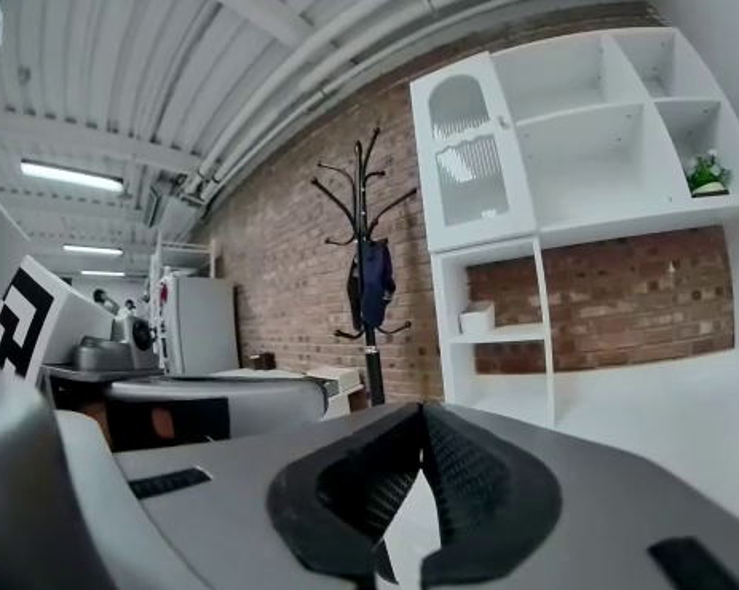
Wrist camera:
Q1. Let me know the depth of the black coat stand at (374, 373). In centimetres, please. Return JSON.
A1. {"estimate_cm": 80.9}

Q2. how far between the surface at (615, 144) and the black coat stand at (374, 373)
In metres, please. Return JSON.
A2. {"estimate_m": 1.137}

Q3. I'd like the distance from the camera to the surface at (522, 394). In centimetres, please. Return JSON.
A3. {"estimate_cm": 68.3}

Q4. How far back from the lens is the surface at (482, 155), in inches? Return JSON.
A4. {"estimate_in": 22.0}

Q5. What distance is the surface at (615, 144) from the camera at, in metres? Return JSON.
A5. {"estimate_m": 0.449}

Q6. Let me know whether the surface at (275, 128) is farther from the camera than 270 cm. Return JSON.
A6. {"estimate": false}

